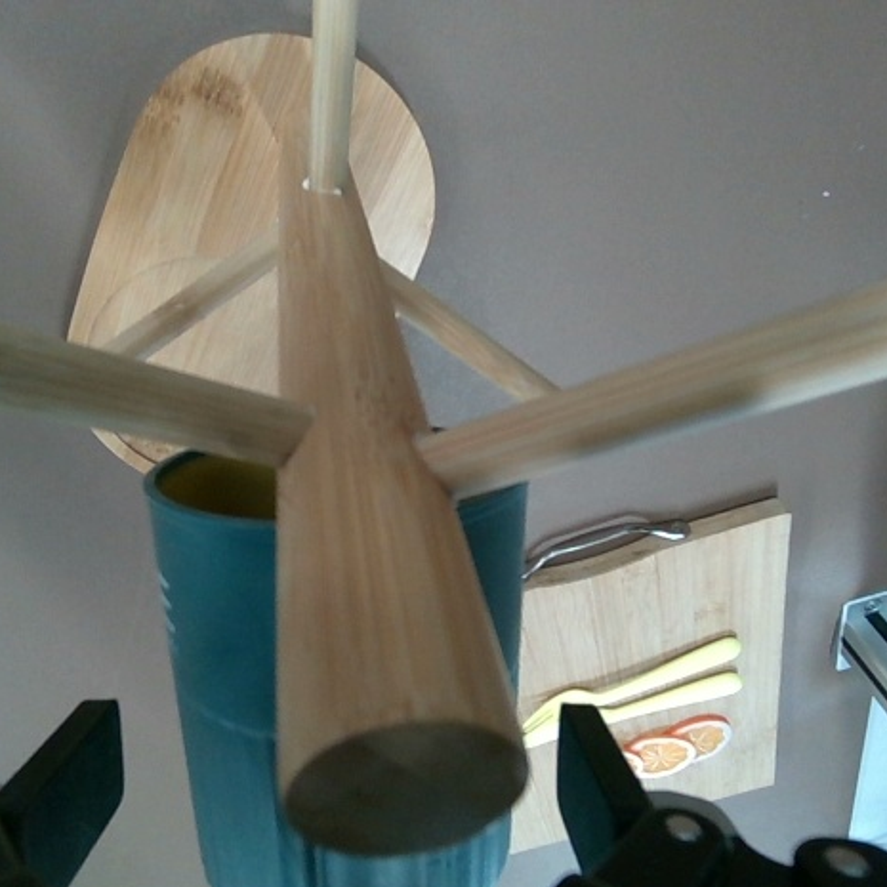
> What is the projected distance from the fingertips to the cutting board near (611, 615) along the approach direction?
12.2 inches or so.
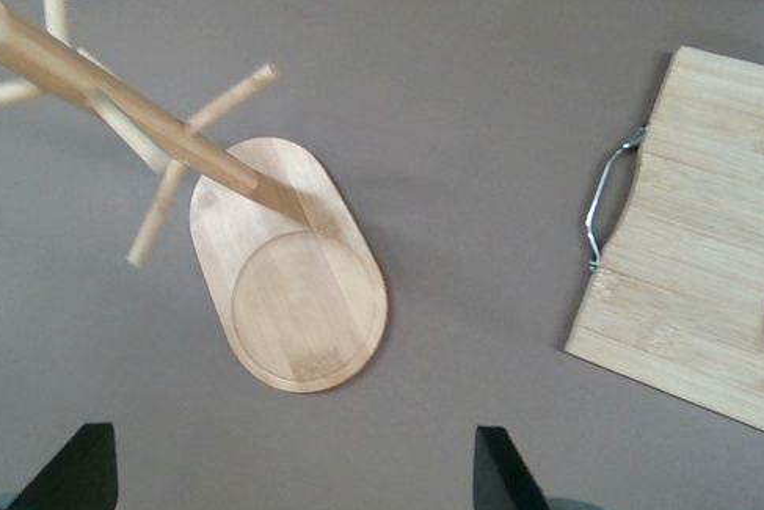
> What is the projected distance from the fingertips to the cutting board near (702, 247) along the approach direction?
10.1 inches or so.
